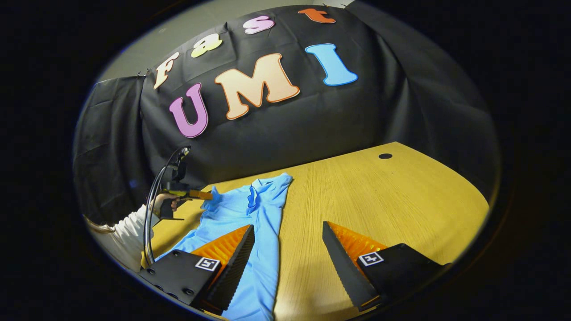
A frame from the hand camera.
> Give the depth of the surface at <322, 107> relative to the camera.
About 55.2 centimeters.
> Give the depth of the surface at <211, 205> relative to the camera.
About 45.8 centimeters.
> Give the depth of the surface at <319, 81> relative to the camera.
About 50.8 centimeters.
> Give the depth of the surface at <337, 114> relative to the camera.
About 55.4 centimeters.
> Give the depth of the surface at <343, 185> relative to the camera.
About 37.5 centimeters.
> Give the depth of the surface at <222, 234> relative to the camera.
About 29.6 centimeters.
